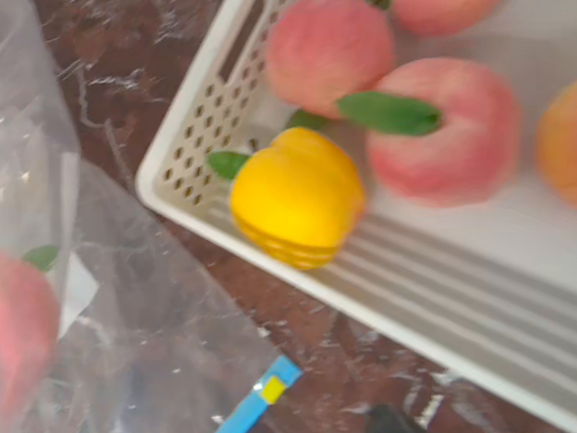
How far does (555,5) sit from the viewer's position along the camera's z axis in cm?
37.0

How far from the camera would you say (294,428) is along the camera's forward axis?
34.5 cm

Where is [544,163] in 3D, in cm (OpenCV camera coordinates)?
(12.0, -2.9, 32.2)

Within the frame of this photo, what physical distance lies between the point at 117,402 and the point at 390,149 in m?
0.24

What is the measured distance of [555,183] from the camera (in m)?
0.32

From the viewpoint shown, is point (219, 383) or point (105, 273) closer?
point (219, 383)

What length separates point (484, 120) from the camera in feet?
0.99

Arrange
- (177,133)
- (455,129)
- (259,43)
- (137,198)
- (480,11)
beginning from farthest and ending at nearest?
(137,198)
(259,43)
(480,11)
(177,133)
(455,129)

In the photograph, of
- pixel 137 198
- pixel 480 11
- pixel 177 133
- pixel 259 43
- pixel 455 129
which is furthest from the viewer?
pixel 137 198

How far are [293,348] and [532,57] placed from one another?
0.712 ft

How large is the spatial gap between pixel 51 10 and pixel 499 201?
43.5cm

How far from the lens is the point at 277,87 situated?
0.35 meters

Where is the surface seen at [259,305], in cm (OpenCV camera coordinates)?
(-2.3, 5.4, 36.8)

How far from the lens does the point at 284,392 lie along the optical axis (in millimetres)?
351

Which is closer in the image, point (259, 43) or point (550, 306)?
point (550, 306)

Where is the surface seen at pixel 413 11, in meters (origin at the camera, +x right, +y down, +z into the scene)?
(0.070, -0.116, 0.343)

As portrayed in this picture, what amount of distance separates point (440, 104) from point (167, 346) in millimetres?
223

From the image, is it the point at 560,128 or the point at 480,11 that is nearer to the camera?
the point at 560,128

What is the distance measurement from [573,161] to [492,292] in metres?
0.08

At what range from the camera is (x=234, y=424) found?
1.153 feet

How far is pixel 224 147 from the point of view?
37.1cm

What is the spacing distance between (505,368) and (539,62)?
0.539 ft

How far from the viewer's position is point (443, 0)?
33.4cm
